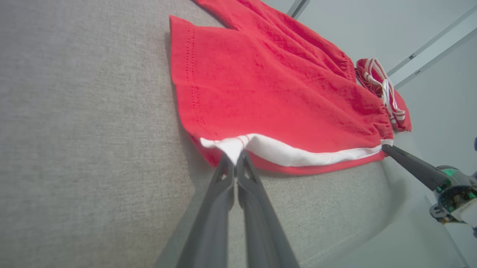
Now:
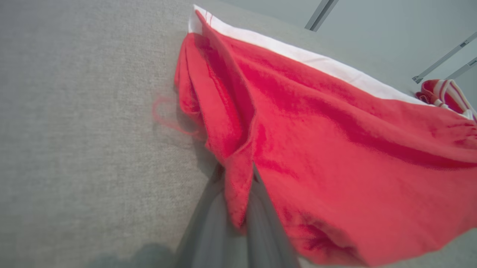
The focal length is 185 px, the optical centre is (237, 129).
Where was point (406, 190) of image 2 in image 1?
[318, 87]
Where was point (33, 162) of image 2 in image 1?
[122, 9]
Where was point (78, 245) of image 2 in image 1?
[147, 42]
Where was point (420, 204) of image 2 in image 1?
[325, 94]
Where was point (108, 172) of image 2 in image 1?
[157, 25]
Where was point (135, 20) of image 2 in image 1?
out of view
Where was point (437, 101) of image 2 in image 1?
[365, 73]
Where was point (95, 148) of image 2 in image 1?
[150, 15]
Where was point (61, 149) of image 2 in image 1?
[134, 9]
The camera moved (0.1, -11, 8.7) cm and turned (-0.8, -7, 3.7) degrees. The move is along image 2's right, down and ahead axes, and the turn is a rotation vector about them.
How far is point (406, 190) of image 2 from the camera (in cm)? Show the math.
In image 1: (318, 87)
Lens distortion: too large to triangulate
Depth ≈ 13.2 cm
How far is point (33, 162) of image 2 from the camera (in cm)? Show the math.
In image 1: (122, 9)
Lens distortion: too large to triangulate
Depth ≈ 7.2 cm
